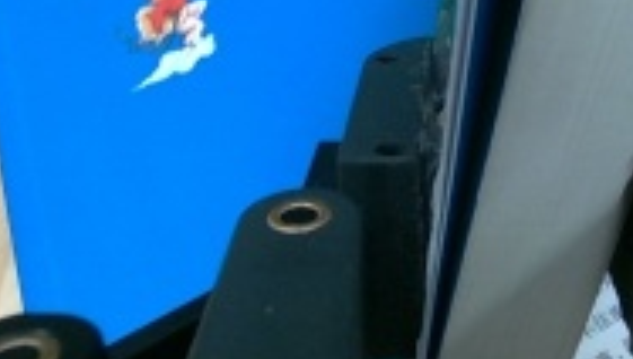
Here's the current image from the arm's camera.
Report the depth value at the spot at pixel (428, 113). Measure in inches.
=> 3.6
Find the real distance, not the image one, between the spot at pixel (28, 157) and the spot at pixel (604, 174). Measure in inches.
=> 5.5
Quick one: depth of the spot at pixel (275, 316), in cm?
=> 6.5
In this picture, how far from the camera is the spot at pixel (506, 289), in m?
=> 0.080
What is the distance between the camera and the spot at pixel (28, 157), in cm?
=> 17.8
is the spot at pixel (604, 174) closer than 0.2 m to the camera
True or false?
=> True.
